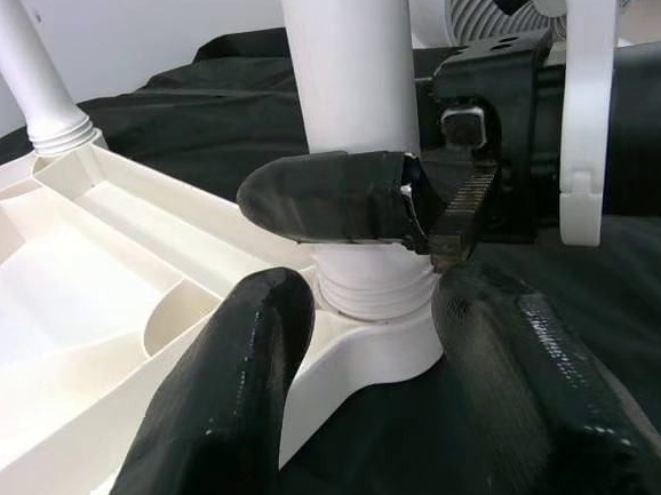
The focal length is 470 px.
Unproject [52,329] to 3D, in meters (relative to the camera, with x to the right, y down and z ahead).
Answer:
(-0.143, 0.042, 0.239)

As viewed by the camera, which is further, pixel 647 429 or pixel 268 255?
pixel 268 255

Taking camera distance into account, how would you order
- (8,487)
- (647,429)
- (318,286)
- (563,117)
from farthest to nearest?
(318,286), (8,487), (563,117), (647,429)

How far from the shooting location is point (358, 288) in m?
0.18

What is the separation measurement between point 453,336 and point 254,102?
420 mm

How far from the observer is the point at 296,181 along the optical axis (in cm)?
13.8

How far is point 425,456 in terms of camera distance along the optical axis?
6.34 inches

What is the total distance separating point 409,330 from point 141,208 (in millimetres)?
230

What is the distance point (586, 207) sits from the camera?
121 mm

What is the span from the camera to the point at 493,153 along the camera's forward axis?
0.440 feet

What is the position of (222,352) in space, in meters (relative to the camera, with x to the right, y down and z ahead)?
(-0.015, 0.015, 0.066)

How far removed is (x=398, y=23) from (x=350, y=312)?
0.10 m

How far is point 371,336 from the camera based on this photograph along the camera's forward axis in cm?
17.8

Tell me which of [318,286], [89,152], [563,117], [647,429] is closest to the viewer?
[647,429]

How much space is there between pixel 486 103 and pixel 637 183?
4.3cm

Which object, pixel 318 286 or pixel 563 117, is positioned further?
pixel 318 286

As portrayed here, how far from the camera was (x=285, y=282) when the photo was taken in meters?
0.09

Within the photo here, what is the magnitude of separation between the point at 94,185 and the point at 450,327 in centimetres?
35.9

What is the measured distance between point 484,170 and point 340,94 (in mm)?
49

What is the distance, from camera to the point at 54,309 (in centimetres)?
25.4

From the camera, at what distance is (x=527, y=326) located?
67 millimetres

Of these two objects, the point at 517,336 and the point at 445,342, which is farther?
the point at 445,342

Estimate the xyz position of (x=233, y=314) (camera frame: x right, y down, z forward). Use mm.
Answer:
(-15, 11, 75)
